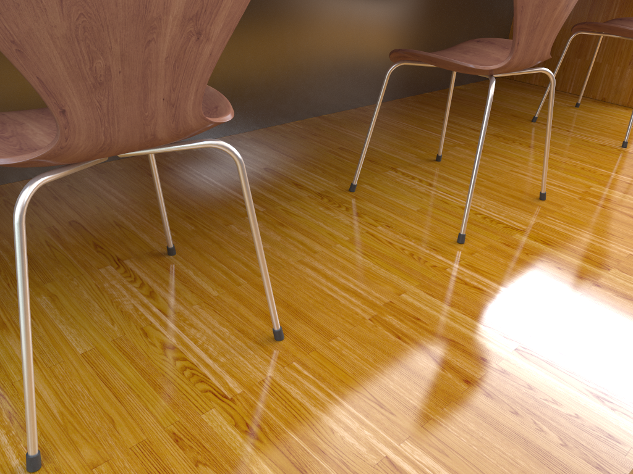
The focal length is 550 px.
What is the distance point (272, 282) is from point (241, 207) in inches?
13.9

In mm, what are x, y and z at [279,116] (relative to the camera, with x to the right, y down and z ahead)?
(-136, -438, 1995)

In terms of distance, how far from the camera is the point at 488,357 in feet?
3.12

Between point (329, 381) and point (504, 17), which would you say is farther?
point (504, 17)

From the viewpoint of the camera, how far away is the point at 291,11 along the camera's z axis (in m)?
1.85

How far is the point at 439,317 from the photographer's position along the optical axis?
1.04m

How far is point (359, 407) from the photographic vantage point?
83 centimetres

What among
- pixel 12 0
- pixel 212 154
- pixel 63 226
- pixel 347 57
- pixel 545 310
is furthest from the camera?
pixel 347 57

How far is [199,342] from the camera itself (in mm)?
939

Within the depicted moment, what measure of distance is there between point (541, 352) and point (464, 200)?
0.63 meters

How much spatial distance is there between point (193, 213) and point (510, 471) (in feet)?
3.00

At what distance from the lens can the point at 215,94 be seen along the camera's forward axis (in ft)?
2.77

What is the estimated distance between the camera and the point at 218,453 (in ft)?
2.44

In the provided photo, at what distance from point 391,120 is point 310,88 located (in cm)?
34

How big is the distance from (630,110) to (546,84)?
1.42 ft

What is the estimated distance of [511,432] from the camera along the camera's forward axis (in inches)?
31.8

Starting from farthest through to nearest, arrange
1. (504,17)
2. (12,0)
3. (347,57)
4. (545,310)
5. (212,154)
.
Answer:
1. (504,17)
2. (347,57)
3. (212,154)
4. (545,310)
5. (12,0)

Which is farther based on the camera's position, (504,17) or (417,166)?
(504,17)

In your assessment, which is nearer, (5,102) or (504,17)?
(5,102)

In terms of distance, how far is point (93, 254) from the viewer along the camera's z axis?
1.16m

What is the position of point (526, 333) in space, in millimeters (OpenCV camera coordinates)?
(390, 179, 1016)

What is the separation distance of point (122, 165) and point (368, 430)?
113 centimetres

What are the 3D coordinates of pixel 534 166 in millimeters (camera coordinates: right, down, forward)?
(712, -231, 1791)
